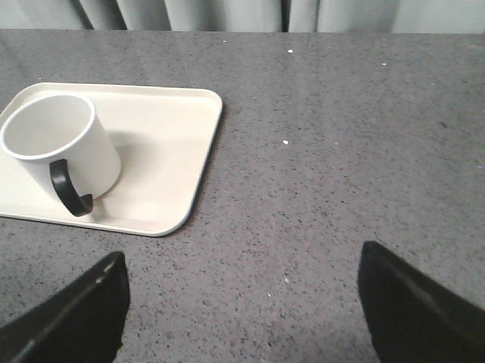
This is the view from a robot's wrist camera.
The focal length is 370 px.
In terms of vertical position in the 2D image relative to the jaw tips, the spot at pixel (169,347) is further down.
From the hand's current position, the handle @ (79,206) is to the left.
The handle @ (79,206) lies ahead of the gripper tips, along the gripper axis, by 9 in.
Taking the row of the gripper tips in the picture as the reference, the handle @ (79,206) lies above it.
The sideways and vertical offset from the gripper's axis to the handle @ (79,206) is 6 in to the left and 3 in down.
